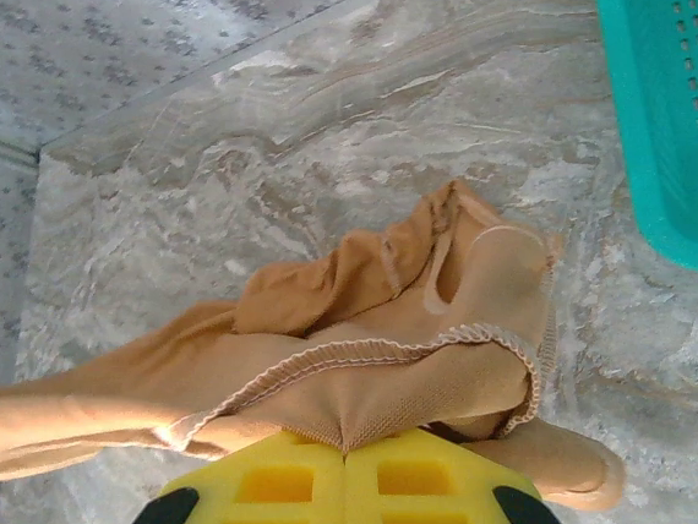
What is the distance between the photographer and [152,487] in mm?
516

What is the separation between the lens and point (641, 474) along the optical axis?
0.307 m

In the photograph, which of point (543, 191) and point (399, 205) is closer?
point (543, 191)

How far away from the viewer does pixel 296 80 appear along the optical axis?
0.515 meters

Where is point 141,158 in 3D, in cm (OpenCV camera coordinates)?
(-27.9, -13.9, 63.1)

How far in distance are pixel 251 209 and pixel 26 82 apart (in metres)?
0.405

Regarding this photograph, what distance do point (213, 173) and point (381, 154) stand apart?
8.59 inches

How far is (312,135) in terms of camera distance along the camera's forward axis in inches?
19.27

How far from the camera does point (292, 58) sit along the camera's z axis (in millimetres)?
524

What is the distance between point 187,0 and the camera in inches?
20.11

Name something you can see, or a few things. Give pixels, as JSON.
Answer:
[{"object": "t-shirt", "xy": [376, 364]}]

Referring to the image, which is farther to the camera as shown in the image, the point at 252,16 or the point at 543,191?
the point at 252,16

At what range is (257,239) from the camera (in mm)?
503

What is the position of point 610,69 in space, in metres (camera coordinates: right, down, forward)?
(0.141, -0.104, 0.257)

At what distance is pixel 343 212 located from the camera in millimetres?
455

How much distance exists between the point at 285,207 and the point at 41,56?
396 millimetres

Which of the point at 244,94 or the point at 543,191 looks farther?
the point at 244,94

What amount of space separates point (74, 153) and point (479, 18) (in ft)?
2.033
